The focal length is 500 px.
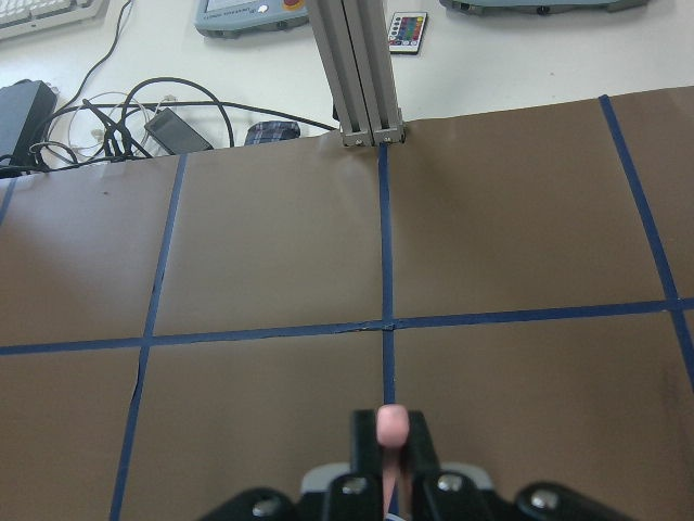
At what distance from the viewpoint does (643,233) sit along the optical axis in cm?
45.5

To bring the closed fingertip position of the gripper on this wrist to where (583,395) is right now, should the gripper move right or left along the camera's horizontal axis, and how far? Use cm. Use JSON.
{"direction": "right", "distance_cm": 17.6}

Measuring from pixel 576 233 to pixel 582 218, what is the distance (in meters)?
0.02

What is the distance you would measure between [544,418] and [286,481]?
21.6 cm

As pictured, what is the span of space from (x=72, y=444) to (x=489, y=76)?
647 millimetres

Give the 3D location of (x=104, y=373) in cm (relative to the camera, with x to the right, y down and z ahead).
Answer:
(-24.1, 11.2, 49.7)

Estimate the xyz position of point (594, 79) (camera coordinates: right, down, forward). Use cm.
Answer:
(31.2, -23.0, 64.0)

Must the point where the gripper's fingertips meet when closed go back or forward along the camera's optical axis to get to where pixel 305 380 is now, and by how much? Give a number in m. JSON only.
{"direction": "forward", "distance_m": 0.295}

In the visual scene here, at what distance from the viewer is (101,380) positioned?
1.623ft

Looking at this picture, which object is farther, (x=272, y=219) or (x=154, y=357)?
(x=272, y=219)

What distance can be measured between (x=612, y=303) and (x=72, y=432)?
0.51 m

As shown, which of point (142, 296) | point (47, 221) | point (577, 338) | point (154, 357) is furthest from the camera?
point (47, 221)

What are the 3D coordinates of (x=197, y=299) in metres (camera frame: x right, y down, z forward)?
(-0.155, 0.039, 0.516)

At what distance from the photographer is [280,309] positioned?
1.614 ft

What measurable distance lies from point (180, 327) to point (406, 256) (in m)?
0.23

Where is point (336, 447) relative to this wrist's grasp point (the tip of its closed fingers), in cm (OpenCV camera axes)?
(-2.2, 9.9, 26.2)

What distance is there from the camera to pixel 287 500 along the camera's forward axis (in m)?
0.11

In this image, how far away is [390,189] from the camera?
0.53 metres

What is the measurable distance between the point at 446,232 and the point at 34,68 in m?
0.83

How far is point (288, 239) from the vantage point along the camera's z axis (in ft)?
1.73

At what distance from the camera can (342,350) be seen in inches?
18.14

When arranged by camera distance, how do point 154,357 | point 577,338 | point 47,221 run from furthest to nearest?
point 47,221 > point 154,357 > point 577,338

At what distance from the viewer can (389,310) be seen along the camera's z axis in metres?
0.47

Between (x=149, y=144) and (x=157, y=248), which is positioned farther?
(x=149, y=144)

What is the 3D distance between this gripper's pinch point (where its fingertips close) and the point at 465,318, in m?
0.31

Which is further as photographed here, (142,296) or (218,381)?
(142,296)

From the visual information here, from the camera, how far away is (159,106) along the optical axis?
0.75m
